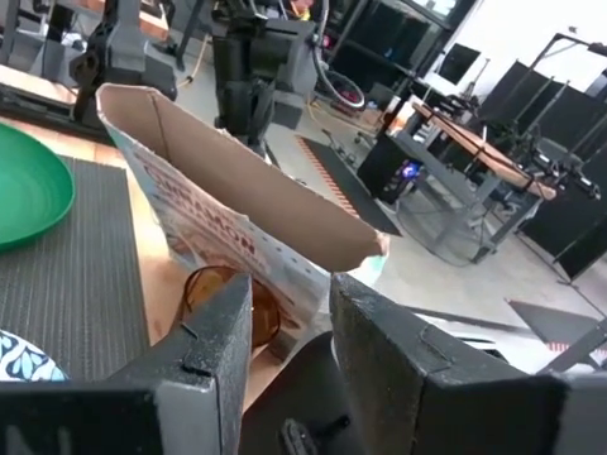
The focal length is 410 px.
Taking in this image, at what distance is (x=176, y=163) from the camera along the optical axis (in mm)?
303

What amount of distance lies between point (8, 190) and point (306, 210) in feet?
1.330

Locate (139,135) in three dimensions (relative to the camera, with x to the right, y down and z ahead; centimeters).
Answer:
(-12.1, -6.8, 29.4)

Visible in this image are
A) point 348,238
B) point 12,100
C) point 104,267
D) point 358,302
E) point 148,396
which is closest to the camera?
point 148,396

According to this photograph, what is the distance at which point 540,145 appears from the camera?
10.767 ft

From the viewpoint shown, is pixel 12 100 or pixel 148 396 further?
pixel 12 100

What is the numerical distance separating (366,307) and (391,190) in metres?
3.688

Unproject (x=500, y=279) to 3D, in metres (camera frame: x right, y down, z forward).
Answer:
(1.594, 0.428, 3.530)

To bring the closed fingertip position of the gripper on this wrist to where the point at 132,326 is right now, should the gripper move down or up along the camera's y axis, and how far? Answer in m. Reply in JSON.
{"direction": "down", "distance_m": 0.085}

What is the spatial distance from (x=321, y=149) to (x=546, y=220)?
8.382 feet

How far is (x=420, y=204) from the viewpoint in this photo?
3944 millimetres

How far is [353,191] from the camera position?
3457 millimetres

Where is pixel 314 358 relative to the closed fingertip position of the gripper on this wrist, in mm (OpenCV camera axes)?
(7, 69, 166)

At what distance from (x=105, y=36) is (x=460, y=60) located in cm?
374.9

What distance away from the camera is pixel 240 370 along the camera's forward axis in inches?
3.28

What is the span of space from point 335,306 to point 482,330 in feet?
9.340

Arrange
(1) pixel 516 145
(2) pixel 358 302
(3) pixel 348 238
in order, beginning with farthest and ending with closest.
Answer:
(1) pixel 516 145 > (3) pixel 348 238 > (2) pixel 358 302

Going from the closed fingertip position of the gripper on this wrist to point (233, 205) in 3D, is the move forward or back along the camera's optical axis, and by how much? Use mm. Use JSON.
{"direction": "forward", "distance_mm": 191}

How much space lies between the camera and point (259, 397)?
0.304 metres

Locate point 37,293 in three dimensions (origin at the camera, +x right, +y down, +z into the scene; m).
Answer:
(-0.262, 0.066, 0.380)

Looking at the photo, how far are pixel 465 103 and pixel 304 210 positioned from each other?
3.703 meters

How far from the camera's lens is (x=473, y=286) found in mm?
3162

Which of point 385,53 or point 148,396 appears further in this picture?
point 385,53

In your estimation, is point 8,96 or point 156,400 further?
point 8,96

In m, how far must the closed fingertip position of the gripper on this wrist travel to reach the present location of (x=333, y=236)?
0.167

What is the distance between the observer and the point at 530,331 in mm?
2982

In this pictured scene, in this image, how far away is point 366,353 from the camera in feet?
0.265
